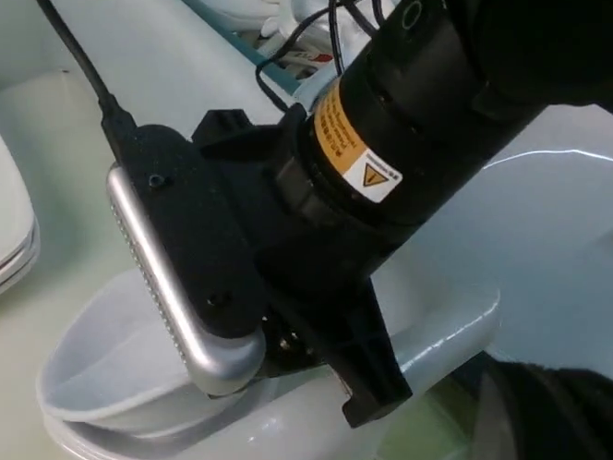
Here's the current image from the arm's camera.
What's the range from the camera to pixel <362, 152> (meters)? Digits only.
0.281

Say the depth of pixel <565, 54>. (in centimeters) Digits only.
24.1

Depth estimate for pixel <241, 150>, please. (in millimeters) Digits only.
319

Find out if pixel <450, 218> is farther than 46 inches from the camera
no

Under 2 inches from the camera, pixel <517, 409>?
no

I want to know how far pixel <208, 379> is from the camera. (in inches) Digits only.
9.7

